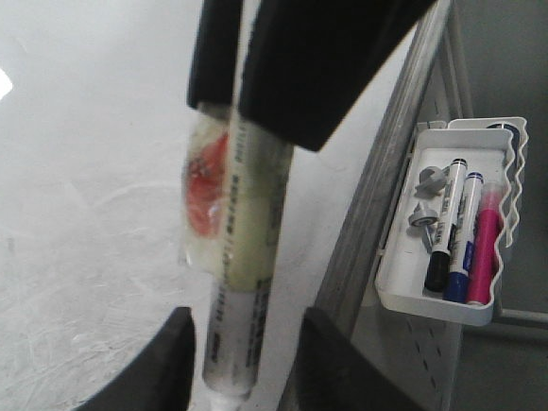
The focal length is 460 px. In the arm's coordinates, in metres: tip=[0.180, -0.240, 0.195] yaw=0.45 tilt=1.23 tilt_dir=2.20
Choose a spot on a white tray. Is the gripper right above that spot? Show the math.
White tray: at (425, 303)
Where the gripper would land: (244, 340)
Error right in the picture: about 0.044 m
Error up in the picture: about 0.156 m
Picture right, in the arm's axes = (cos(yaw), sin(yaw)) = (cos(0.45), sin(0.45)) = (0.900, 0.435)
Picture up, in the arm's axes = (-sin(yaw), cos(yaw)) = (-0.435, 0.900)
Move = error right * picture right + error up * picture up = 0.044 * (0.900, 0.435) + 0.156 * (-0.435, 0.900) = (-0.028, 0.160) m
Goal = tip + move = (0.180, -0.240) + (-0.028, 0.160) = (0.152, -0.080) m
Distance to move = sqrt((-0.028)^2 + 0.160^2) = 0.162 m
Lined up (within 0.02 m)? 0.162 >= 0.02, so no
